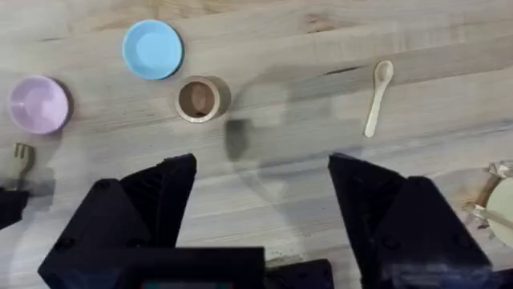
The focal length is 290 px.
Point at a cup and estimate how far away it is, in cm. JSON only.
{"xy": [198, 99], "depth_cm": 38.6}
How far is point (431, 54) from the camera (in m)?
0.422
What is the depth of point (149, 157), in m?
0.423
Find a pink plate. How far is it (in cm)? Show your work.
Position in the image: (37, 104)
Endpoints: (8, 105), (71, 105)
Apparent span = 71 − 8 = 63 px
Actual span ≈ 8.3 cm
Depth = focal length × actual span / apparent span = 290 × 8.3 / 63 = 38.2 cm
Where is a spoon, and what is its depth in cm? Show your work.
Position in the image: (378, 87)
Endpoints: (373, 135), (385, 60)
Apparent span = √((385 − 373)² + (135 − 60)²) = 76 px
Actual span ≈ 10.7 cm
Depth = focal length × actual span / apparent span = 290 × 10.7 / 76 = 40.8 cm
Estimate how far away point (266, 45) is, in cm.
41.1
